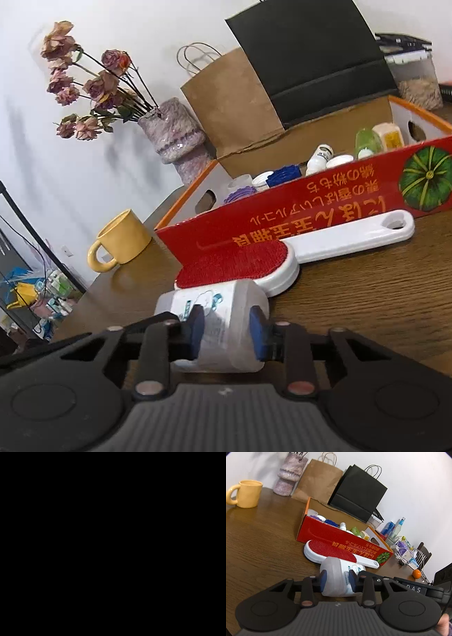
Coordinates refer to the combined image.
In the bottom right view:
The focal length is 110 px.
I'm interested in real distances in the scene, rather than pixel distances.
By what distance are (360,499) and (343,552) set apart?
417mm

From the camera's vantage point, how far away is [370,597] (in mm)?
66

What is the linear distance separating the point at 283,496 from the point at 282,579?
0.489 meters

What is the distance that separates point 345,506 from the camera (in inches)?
21.82

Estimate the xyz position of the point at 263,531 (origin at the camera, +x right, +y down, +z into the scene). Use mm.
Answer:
(-176, -36, 201)

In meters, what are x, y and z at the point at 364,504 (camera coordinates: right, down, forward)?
(0.147, -0.243, 0.561)

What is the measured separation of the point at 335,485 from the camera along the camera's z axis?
51.1 centimetres

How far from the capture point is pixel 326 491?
1.697ft

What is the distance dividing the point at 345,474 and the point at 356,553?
464 mm

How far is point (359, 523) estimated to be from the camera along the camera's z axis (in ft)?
1.660

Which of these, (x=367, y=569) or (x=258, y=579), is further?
(x=367, y=569)

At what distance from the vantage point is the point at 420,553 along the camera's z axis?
3.105 ft

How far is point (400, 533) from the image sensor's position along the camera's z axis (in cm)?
85.8

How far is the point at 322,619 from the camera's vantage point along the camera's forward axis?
4.5 centimetres

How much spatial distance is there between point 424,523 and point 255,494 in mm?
1330

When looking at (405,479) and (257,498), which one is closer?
(257,498)

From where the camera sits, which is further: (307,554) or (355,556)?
(355,556)
